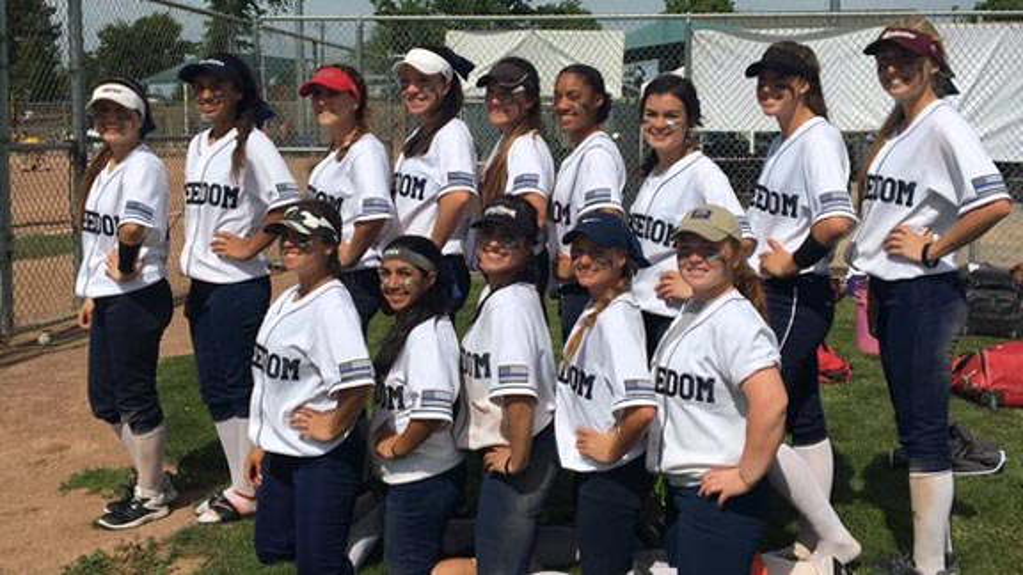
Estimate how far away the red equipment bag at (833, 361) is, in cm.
675.8
